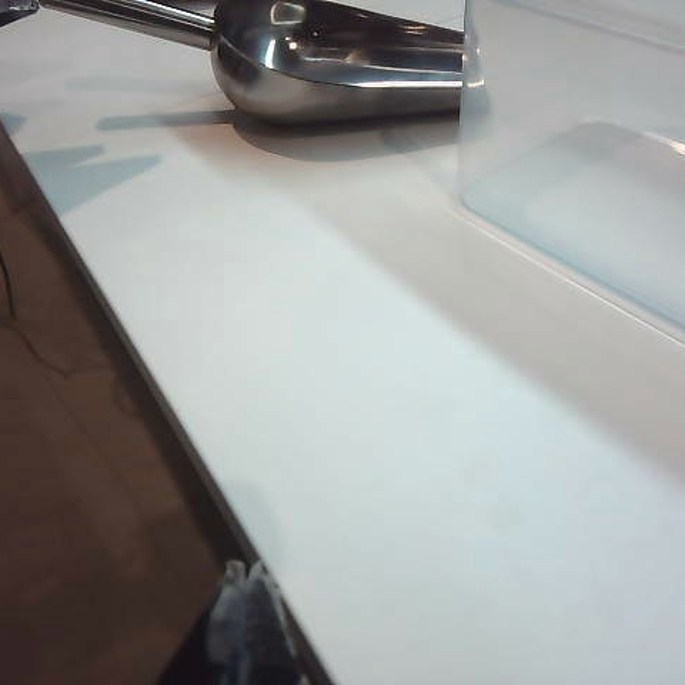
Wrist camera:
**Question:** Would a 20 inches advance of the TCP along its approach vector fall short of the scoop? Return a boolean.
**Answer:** False

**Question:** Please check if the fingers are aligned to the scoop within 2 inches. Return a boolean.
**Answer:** True

